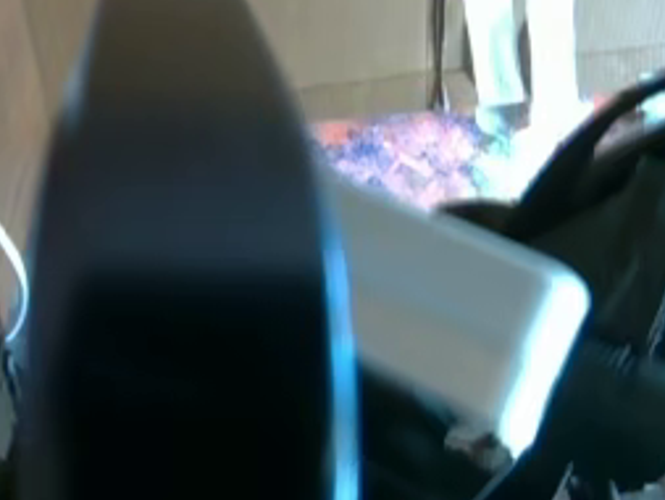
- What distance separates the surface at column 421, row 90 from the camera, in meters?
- about 0.99 meters
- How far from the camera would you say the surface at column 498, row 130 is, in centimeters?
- about 104 centimeters
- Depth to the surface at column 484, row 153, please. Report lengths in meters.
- about 1.06 meters
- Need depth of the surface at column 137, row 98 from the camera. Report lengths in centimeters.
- about 6 centimeters
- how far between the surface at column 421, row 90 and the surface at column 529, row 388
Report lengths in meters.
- about 0.90 meters
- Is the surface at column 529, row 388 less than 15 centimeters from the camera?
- yes
